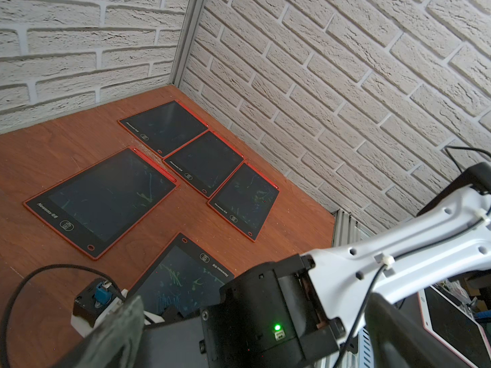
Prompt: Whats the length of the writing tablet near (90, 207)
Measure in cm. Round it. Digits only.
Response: 21

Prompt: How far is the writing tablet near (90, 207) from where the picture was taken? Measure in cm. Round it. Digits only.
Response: 40

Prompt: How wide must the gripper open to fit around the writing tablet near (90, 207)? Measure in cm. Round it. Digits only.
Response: 14

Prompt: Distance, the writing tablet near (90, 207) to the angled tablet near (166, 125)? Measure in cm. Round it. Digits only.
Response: 29

